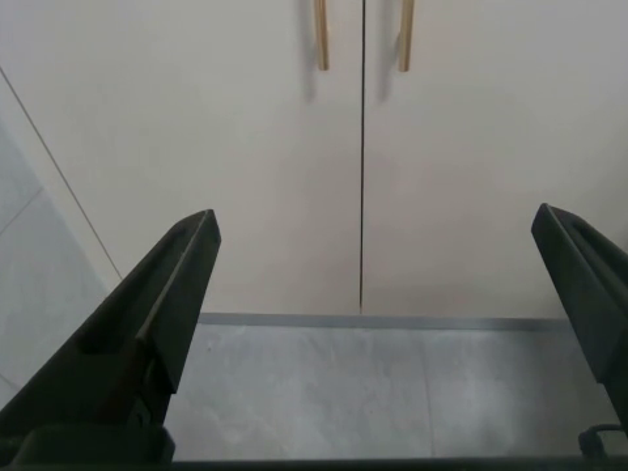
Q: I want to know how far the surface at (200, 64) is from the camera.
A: It's roughly 452mm from the lens.
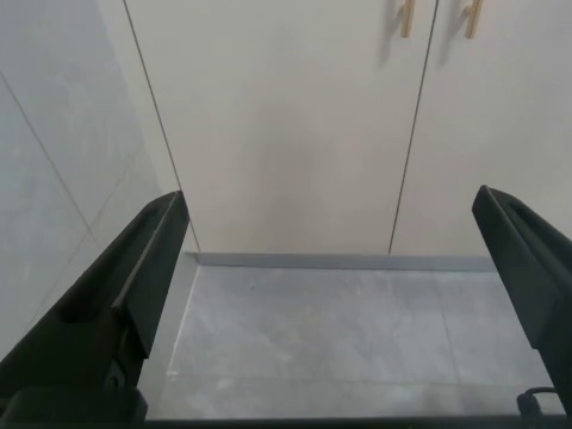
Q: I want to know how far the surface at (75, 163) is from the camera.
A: It's roughly 458mm from the lens.
